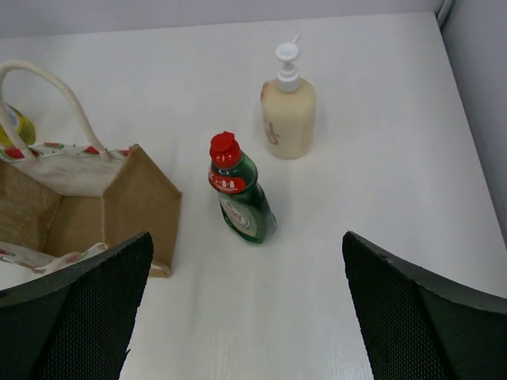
The cream bottle at (287, 118) left of the gripper? (yes/no) No
Give me the depth of the green bottle at (242, 203). Use a full sentence. The camera is separated from the green bottle at (242, 203) by 0.347 m.
Along the approach direction, how far must the gripper still advance to reach the cream bottle at (287, 118)? Use a full sentence. The forward distance from the fingertips along the gripper's axis to the cream bottle at (287, 118) is 0.265 m.
Compute the lateral displacement of the green bottle at (242, 203) from the center of the fingertips. Use a full sentence. Laterally, the green bottle at (242, 203) lies away from the gripper tips by 0.009 m to the left.
